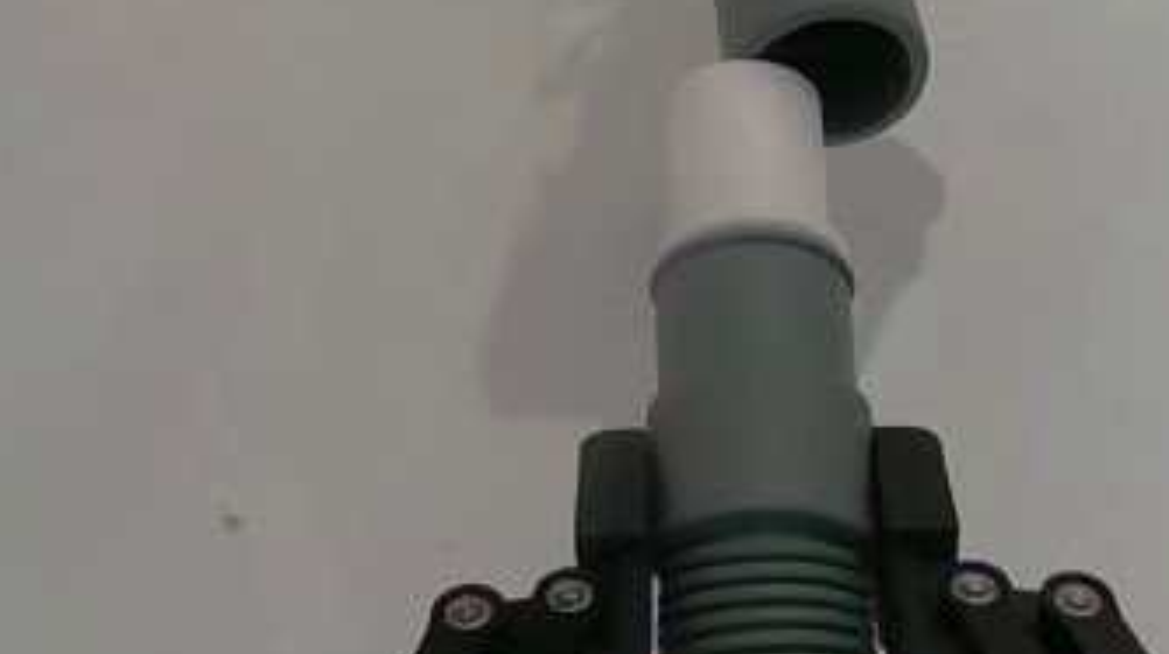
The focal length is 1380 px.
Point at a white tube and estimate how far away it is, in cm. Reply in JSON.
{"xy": [740, 120], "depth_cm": 18.0}
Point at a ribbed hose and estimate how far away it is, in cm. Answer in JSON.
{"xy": [764, 613], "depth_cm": 14.9}
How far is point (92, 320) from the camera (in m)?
0.397
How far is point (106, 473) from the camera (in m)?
0.379
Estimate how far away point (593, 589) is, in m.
0.150
